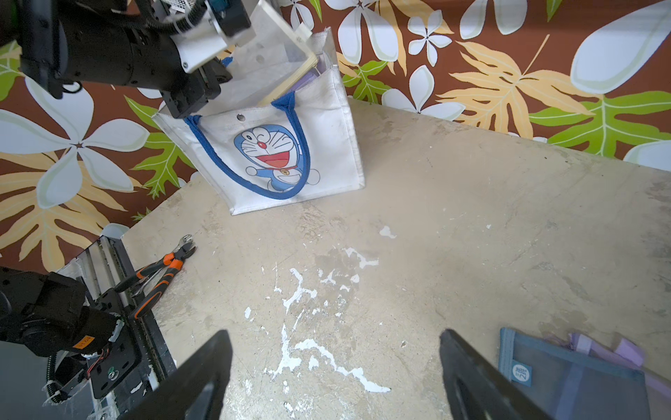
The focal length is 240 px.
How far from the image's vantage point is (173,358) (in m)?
0.388

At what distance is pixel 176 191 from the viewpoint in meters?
0.721

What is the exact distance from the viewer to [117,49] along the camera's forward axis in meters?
0.211

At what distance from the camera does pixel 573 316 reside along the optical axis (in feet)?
0.965

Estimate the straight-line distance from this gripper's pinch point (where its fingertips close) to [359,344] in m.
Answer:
0.273

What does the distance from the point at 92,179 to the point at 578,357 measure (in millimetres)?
934

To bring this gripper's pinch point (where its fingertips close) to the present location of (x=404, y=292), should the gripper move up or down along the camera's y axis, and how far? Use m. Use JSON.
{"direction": "down", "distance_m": 0.067}

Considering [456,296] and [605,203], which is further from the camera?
[605,203]

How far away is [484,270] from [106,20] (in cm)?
50.6

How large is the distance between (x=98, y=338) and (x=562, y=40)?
2.909 feet

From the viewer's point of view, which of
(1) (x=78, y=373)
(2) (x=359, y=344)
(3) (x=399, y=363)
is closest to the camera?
(3) (x=399, y=363)

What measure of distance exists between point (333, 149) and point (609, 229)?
0.433 meters

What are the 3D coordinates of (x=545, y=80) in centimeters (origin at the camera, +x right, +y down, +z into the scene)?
(37.5, -21.2, 41.5)

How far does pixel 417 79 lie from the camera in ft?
1.877

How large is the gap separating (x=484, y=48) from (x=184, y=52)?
0.500 metres

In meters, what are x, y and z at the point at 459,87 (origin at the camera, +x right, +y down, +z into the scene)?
(0.276, -0.249, 0.518)

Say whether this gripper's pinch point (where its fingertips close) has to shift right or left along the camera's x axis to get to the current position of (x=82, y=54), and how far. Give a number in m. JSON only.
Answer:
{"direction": "left", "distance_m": 0.207}

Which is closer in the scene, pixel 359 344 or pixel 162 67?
pixel 162 67

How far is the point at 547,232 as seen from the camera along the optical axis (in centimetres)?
36.0

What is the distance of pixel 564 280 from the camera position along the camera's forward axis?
1.045 ft

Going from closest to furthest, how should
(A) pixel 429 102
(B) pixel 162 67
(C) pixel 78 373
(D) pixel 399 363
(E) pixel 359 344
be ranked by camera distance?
1. (B) pixel 162 67
2. (D) pixel 399 363
3. (E) pixel 359 344
4. (C) pixel 78 373
5. (A) pixel 429 102

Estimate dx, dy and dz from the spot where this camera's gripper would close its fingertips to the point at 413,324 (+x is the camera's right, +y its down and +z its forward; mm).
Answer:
(111, 100, 236)

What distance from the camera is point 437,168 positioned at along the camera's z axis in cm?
48.4

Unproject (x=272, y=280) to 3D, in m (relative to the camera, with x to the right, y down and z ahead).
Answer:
(-0.112, 0.121, 0.427)

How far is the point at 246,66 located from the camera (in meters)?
0.475

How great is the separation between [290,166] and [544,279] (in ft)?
1.421

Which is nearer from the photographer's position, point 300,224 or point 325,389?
point 325,389
